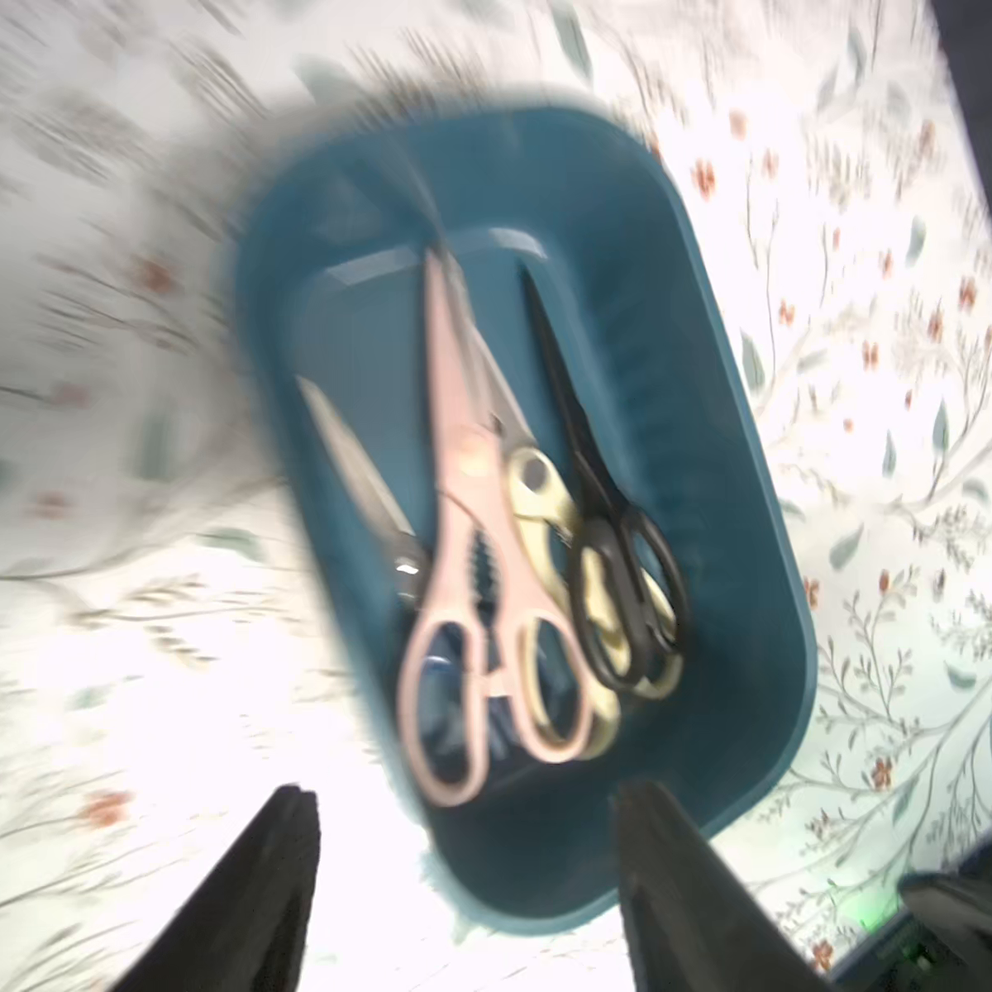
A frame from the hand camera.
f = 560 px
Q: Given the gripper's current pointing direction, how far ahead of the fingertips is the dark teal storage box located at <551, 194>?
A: 7.8 inches more.
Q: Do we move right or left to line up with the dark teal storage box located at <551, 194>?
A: Right.
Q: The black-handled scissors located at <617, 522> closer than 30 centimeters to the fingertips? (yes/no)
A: yes
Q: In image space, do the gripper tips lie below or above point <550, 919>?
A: In the photo, the gripper tips are above point <550, 919>.
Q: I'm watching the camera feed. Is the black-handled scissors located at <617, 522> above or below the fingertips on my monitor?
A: The black-handled scissors located at <617, 522> appears above the fingertips in the image.
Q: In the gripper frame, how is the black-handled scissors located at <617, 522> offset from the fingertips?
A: It's 2.6 inches right, 1.1 inches down and 5.6 inches forward in the gripper's frame.
